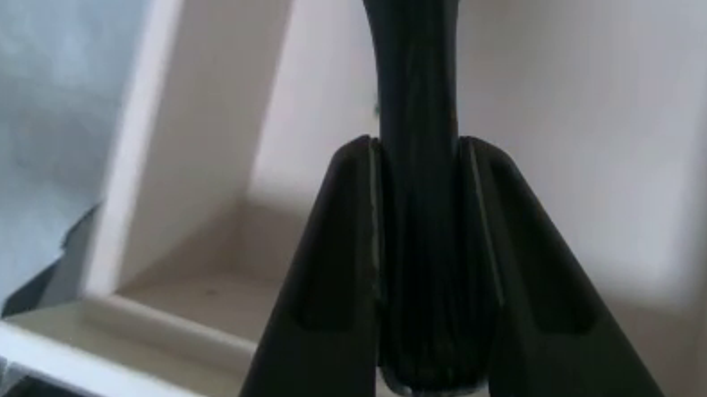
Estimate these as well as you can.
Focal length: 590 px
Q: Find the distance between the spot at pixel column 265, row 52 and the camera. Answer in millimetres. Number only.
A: 425
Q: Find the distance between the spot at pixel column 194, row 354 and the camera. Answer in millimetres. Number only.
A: 314
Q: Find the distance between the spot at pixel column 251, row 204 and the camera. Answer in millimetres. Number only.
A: 453
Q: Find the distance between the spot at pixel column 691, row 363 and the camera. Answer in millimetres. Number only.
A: 365
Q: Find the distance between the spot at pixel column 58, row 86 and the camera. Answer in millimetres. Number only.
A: 969
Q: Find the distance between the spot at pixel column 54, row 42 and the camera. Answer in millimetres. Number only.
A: 969
